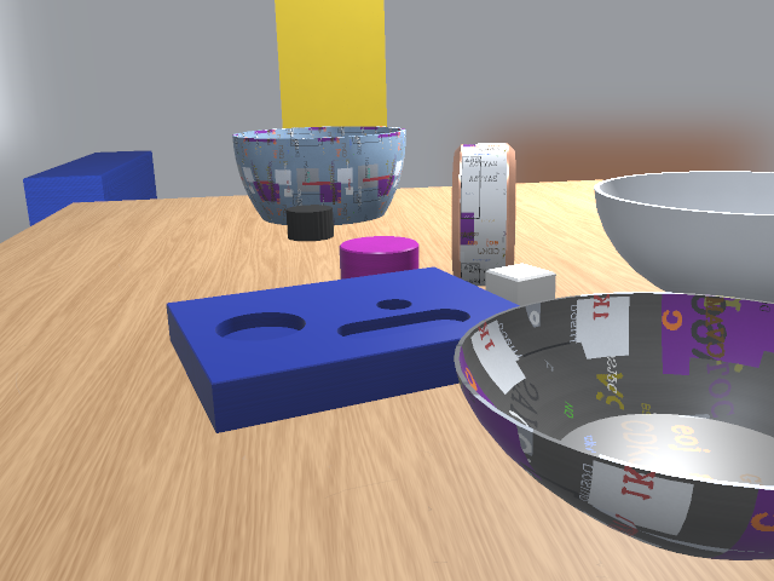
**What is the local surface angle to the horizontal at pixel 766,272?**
57°

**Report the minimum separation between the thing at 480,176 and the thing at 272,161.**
0.168 m

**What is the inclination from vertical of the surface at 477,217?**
9°

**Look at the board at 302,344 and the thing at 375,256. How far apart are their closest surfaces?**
0.030 m

